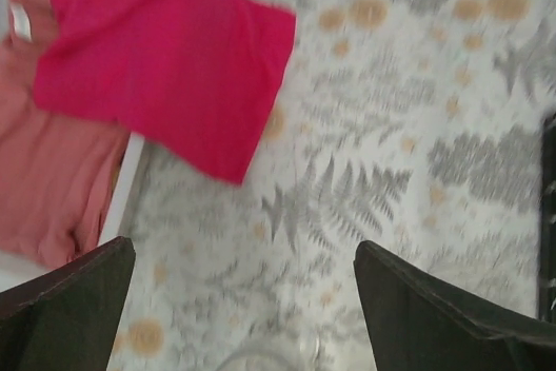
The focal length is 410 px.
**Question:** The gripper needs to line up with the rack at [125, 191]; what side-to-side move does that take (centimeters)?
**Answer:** Left: 10.2 cm

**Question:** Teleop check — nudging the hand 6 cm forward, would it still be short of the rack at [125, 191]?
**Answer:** Yes

